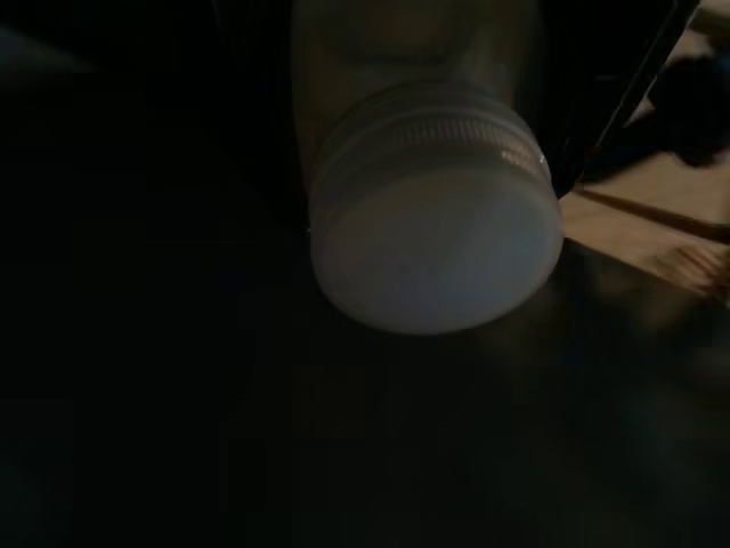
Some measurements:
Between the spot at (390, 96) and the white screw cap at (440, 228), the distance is 2.0 cm.
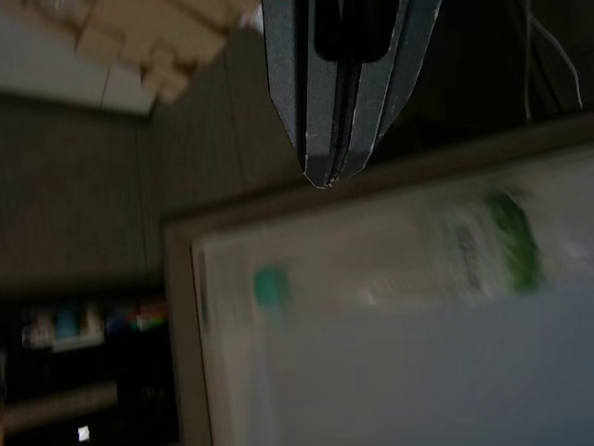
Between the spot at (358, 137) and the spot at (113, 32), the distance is 49.6 cm.
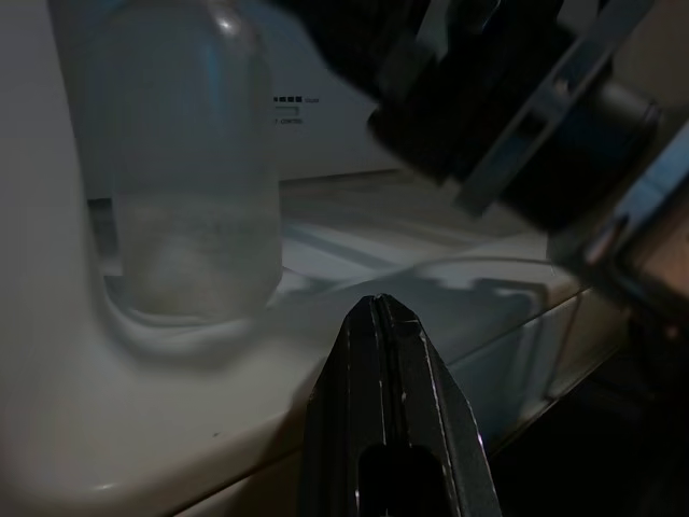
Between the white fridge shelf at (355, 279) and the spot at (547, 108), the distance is 9.3 cm.
